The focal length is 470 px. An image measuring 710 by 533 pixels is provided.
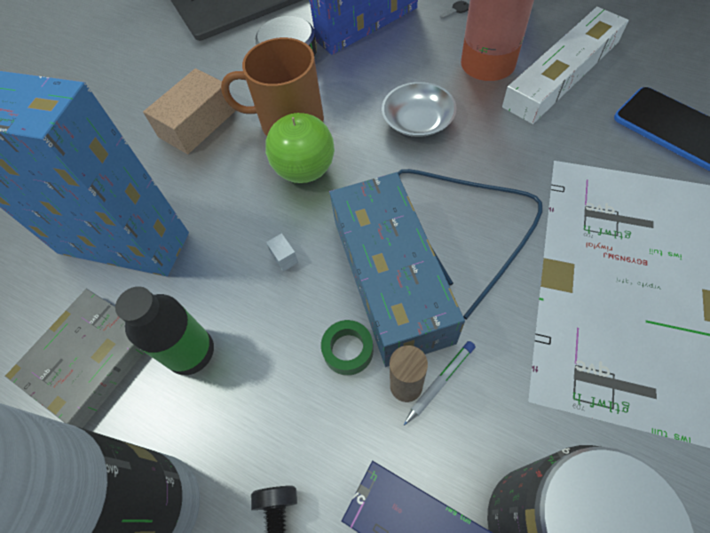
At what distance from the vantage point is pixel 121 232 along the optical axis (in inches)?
17.62

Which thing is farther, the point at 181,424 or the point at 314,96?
the point at 314,96

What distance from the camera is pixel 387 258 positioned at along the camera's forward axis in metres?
0.446

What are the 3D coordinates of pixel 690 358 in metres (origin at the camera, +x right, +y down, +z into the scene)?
(0.317, 0.087, 0.443)

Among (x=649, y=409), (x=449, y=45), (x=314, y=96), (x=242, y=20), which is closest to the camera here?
(x=649, y=409)

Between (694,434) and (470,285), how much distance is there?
0.763 ft

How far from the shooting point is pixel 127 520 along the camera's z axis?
29.9cm

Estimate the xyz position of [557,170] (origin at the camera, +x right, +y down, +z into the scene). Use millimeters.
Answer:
(242, -115, 559)

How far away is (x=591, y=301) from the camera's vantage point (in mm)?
477

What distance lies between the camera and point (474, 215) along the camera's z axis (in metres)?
0.537

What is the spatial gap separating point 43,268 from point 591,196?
2.087 ft

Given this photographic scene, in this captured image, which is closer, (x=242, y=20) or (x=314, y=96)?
(x=314, y=96)

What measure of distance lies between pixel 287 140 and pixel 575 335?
36.2 centimetres

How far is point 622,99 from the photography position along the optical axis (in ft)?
1.993

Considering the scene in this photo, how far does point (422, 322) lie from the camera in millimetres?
413

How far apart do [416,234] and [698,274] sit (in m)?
0.298

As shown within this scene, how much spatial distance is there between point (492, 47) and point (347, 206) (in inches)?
12.08

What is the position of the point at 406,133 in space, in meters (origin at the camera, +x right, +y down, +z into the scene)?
(0.063, -0.164, 0.578)

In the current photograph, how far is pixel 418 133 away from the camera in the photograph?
0.575 m

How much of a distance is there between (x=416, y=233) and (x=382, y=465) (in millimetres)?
216

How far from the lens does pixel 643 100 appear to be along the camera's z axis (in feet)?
1.944

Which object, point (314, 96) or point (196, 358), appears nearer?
point (196, 358)

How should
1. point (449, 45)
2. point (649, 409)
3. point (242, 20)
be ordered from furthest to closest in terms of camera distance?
point (242, 20) > point (449, 45) > point (649, 409)
